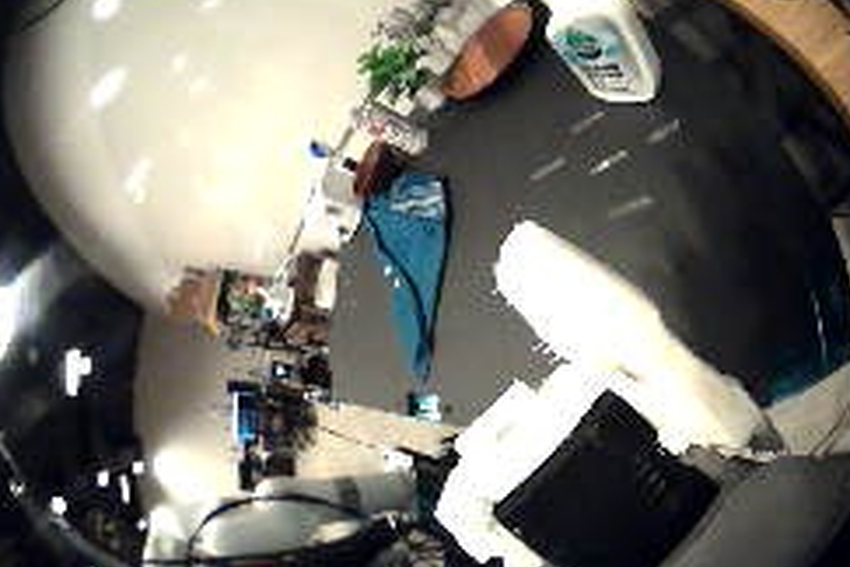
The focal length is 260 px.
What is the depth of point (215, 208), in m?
1.27
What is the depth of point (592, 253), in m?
0.26
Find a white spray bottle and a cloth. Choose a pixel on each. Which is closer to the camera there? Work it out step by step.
White spray bottle: pixel (599, 36), depth ≈ 17.5 cm
Cloth: pixel (407, 215), depth ≈ 54.2 cm
Compare the depths: 17.5 < 54.2
Closer: white spray bottle
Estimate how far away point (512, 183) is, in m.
0.38
